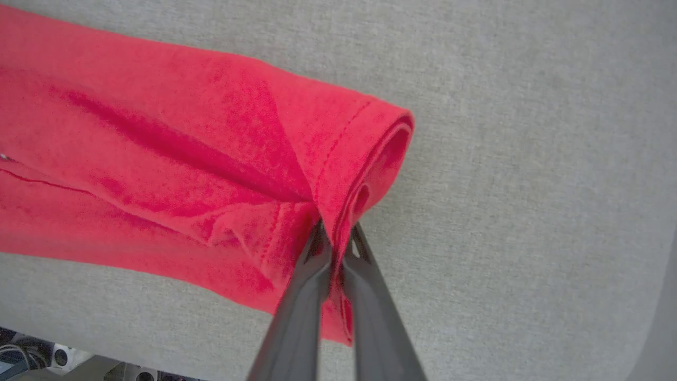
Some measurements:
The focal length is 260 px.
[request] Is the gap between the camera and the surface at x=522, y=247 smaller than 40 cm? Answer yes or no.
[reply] Yes.
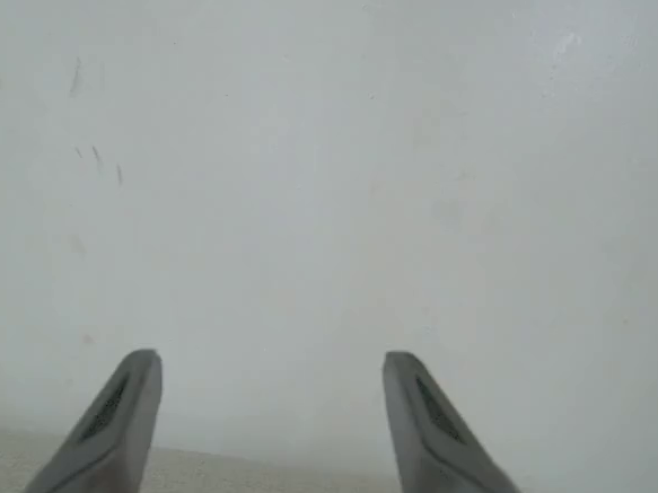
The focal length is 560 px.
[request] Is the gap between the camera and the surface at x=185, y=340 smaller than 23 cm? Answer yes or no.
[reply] No.
